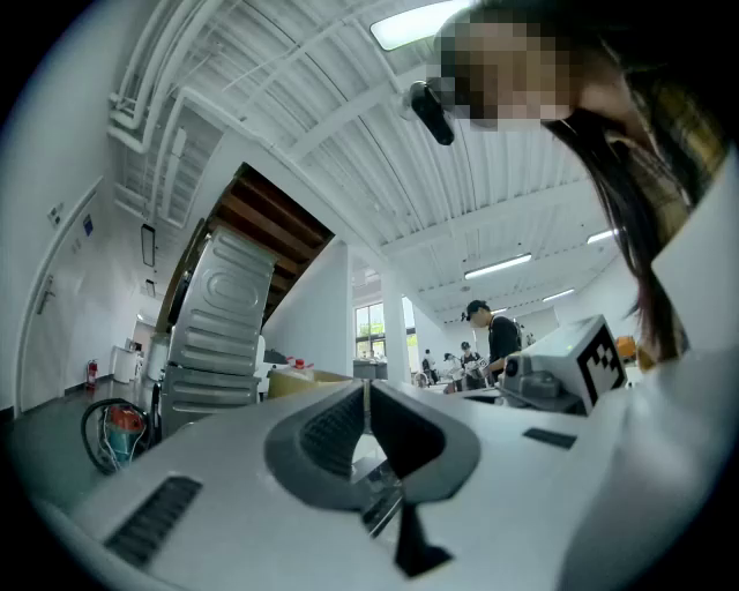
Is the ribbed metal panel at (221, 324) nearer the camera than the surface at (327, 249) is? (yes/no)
Yes

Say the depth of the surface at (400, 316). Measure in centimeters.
The depth is 235.0 cm.

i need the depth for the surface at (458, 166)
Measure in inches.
Its depth is about 55.3 in.

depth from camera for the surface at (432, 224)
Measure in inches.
Maybe 84.5 in.

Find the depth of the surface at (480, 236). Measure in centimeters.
It's roughly 230.4 cm from the lens.

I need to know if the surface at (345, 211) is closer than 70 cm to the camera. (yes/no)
No

